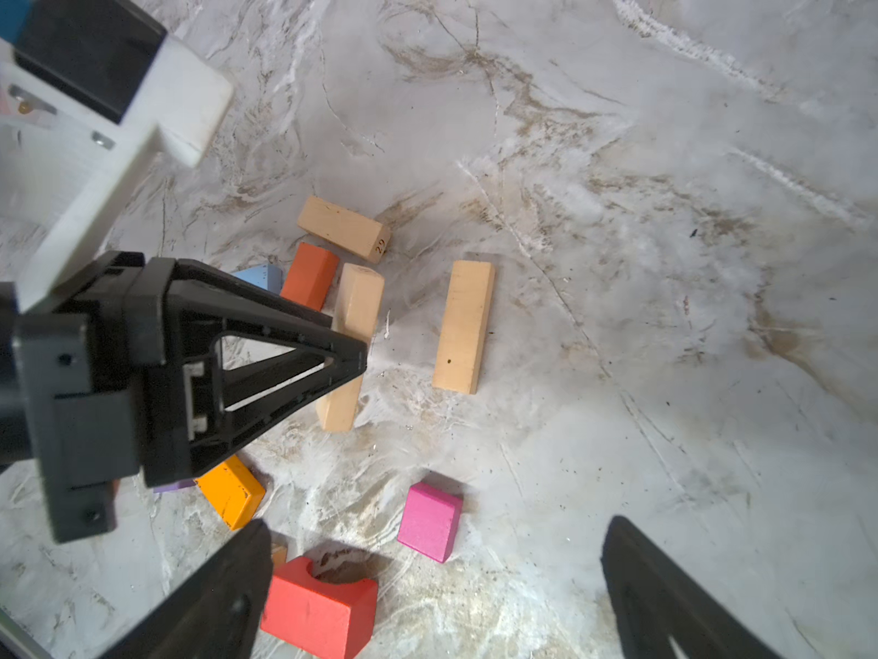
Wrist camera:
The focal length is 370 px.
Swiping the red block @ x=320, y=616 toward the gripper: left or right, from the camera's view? right
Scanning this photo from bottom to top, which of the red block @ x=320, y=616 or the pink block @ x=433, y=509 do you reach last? the pink block
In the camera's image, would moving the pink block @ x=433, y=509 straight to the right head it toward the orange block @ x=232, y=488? no
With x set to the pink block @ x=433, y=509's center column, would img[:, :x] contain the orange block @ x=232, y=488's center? yes
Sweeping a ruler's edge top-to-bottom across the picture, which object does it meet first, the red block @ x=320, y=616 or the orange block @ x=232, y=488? the orange block
